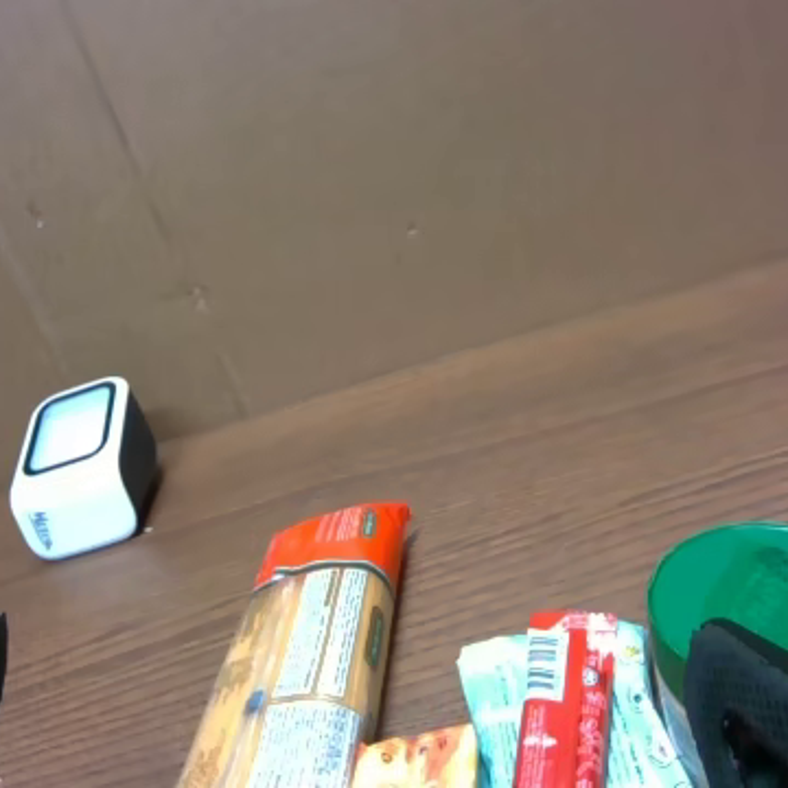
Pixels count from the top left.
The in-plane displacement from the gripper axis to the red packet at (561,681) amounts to 76 millimeters to the right and 130 millimeters down.
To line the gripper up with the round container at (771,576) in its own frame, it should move 122 millimeters to the right and 62 millimeters down.
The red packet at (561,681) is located 190 millimeters from the end effector's fingertips.
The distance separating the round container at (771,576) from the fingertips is 165 millimeters.
